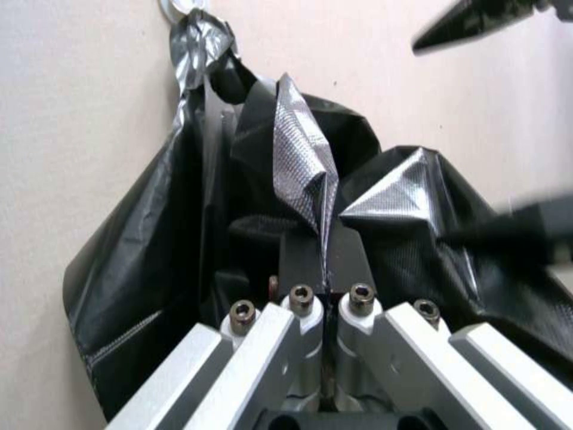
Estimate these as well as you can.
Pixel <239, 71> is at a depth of 232 millimeters.
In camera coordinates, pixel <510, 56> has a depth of 647 millimeters.
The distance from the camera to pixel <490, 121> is 577 millimeters.
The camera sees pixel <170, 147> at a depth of 206 millimeters.
